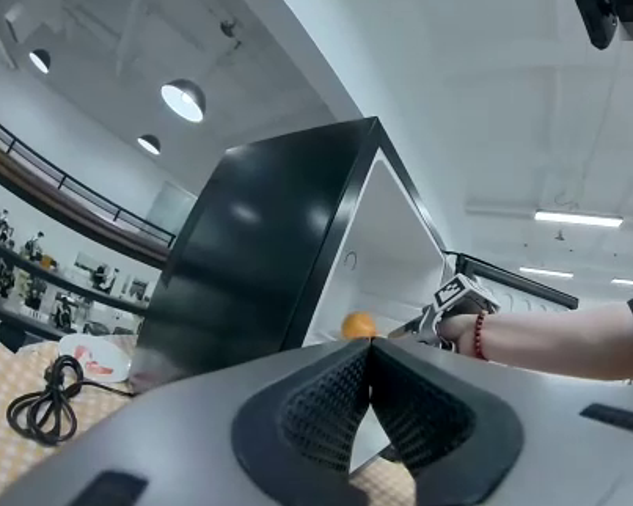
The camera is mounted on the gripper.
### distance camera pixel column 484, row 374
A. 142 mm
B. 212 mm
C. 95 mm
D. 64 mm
D.

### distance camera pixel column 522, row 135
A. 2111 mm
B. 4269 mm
A.

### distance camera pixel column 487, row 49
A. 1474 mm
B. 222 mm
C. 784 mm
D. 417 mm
A.

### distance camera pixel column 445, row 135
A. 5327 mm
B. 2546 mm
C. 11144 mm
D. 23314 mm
B.

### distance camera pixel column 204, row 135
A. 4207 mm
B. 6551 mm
A.

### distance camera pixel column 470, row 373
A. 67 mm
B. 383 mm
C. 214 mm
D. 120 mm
A.

